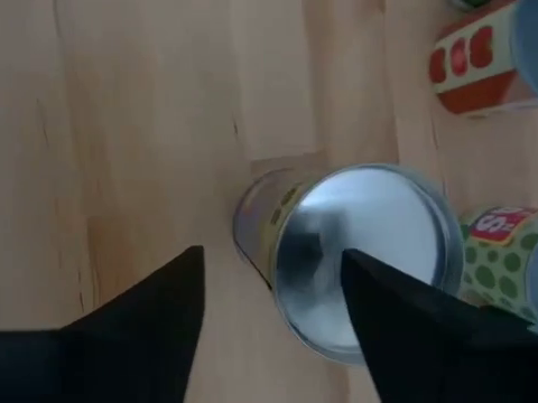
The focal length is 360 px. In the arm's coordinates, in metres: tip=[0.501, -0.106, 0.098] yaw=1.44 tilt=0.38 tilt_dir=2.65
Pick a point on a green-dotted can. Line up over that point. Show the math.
Green-dotted can: at (532, 273)
Spot straight below the gripper: (280, 266)
Error right in the image: about 0.141 m
Error up in the image: about -0.015 m
Image right, in the arm's axes = (cos(yaw), sin(yaw)) = (cos(1.44), sin(1.44)) = (0.130, 0.991)
Image up, in the arm's axes = (-sin(yaw), cos(yaw)) = (-0.991, 0.130)
Move = error right * image right + error up * image up = 0.141 * (0.130, 0.991) + (-0.015) * (-0.991, 0.130) = (0.033, 0.138) m
Target = tip + move = (0.501, -0.106) + (0.033, 0.138) = (0.534, 0.032) m
Distance to move = sqrt(0.033^2 + 0.138^2) = 0.142 m
Lined up before the move (within 0.02 m)? 0.142 >= 0.02, so no
